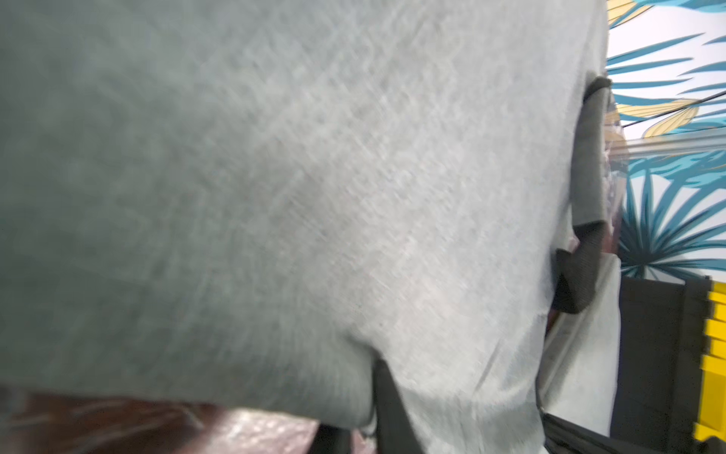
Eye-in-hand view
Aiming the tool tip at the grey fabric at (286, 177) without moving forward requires 0.017 m to the left and 0.071 m up.
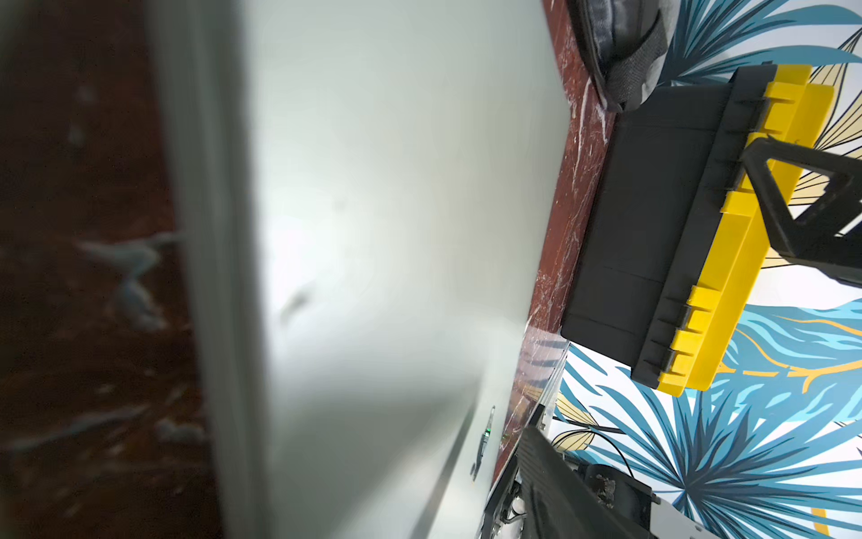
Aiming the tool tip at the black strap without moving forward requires 0.130 m to the right and 0.106 m up.
